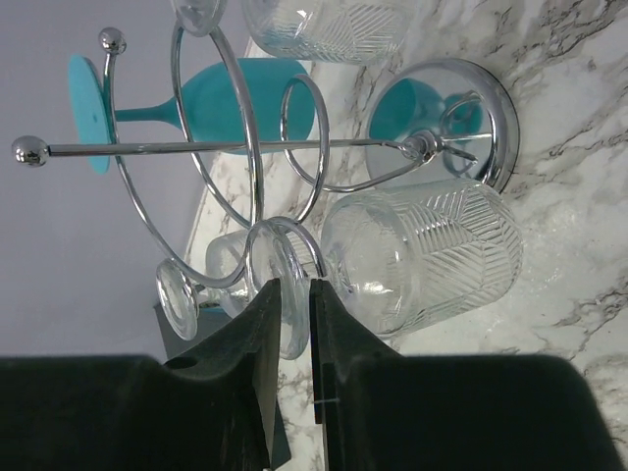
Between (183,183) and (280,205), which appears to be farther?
(183,183)

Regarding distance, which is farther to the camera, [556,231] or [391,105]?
[391,105]

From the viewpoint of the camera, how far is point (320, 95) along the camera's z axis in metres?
0.224

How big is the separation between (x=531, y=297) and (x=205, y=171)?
11.14 inches

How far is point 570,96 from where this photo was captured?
26.9 centimetres

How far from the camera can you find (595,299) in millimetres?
283

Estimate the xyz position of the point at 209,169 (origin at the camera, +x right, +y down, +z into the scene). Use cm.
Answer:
(-19.5, -12.5, 69.8)

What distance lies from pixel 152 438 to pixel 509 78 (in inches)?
13.36

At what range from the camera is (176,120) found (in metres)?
0.282

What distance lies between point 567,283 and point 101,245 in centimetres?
72.7

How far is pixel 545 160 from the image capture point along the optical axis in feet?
0.950

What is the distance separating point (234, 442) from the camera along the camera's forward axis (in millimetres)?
61

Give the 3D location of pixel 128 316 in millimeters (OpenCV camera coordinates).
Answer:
(-476, 197, 961)

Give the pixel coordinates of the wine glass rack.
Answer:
[196,148]

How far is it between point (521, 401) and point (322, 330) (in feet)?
0.213

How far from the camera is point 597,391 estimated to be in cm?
29.4

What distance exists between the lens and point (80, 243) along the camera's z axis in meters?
0.678
